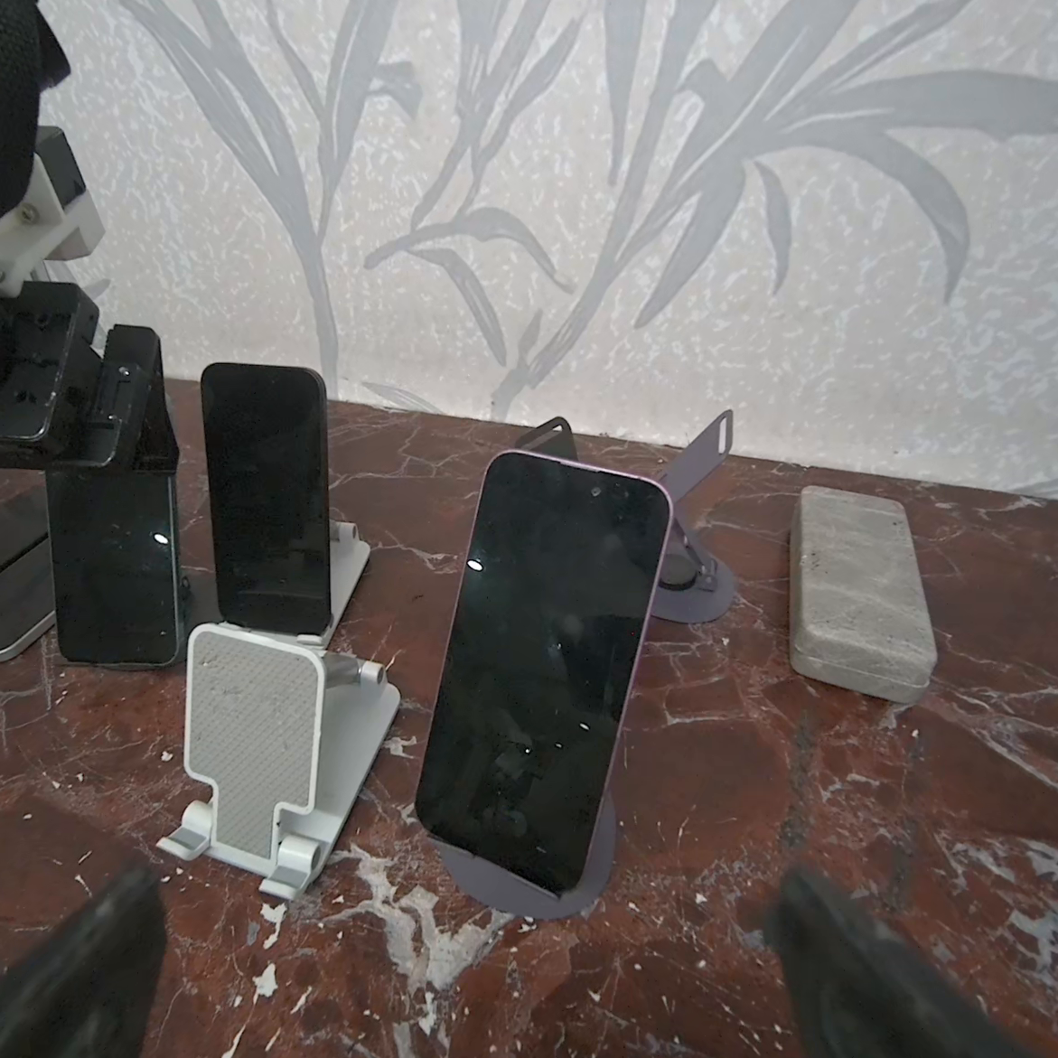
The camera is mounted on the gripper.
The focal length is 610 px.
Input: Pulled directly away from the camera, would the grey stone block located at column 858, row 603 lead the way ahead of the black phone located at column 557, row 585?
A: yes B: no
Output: A
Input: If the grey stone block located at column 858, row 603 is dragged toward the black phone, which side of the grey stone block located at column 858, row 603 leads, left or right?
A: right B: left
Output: B
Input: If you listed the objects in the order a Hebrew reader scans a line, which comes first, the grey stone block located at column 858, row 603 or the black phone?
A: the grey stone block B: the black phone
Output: A
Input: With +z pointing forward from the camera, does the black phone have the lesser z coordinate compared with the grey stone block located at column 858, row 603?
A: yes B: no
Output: A
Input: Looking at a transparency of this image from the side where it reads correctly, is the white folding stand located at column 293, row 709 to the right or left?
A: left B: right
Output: A
